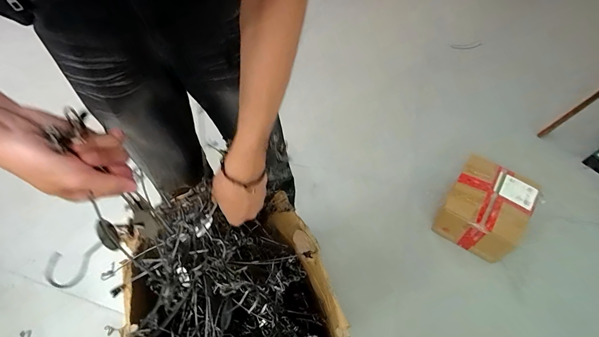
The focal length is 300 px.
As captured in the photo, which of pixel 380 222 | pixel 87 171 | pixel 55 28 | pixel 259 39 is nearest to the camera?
pixel 87 171

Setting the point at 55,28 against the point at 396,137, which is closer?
the point at 55,28

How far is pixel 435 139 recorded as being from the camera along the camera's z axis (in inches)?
50.73

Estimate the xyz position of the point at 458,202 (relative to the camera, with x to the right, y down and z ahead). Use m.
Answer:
(0.546, 0.118, 1.031)

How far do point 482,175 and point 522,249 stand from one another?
1.090 feet

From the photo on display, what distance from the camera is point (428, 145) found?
130.6 centimetres

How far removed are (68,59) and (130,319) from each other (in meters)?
0.448

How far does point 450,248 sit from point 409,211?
0.199 m

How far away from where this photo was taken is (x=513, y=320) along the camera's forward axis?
1.020m

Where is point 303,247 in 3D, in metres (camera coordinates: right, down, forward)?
(0.008, 0.156, 0.589)

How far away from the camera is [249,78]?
1.188ft

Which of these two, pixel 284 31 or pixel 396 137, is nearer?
pixel 284 31

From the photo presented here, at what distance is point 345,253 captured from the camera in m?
1.241

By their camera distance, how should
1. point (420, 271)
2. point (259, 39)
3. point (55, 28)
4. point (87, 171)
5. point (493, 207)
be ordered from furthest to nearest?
point (420, 271) → point (493, 207) → point (55, 28) → point (259, 39) → point (87, 171)

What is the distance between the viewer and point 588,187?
1.232m

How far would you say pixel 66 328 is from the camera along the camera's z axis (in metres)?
1.044

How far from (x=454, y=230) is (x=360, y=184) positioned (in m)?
0.446

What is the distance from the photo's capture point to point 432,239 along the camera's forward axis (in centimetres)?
116.7

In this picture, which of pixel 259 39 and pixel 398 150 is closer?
pixel 259 39

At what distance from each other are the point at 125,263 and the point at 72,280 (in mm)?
303

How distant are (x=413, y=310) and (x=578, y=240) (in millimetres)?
694

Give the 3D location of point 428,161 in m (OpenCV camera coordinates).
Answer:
(0.555, -0.029, 1.287)

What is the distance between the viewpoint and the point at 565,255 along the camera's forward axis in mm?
1120
